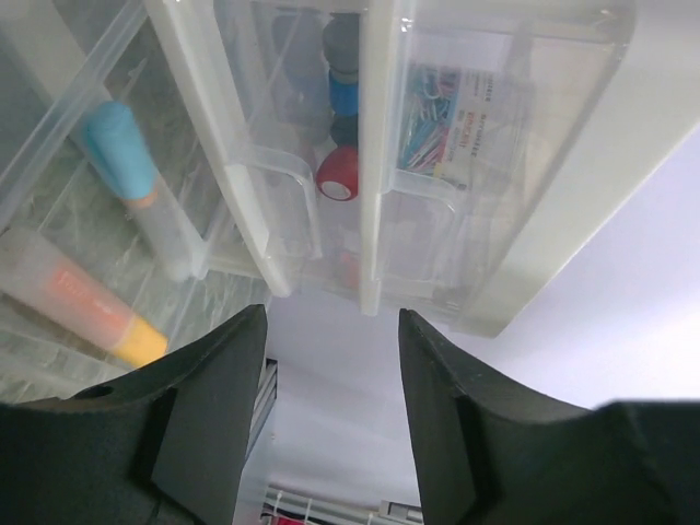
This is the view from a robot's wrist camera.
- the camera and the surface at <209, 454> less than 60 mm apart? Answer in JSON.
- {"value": false}
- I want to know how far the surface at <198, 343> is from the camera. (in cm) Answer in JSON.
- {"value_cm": 10.6}
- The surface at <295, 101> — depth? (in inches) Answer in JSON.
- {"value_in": 8.5}
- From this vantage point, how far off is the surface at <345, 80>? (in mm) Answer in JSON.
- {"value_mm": 196}
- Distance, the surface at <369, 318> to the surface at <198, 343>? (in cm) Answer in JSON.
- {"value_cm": 47.3}
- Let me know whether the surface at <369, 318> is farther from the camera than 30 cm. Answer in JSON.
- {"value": true}
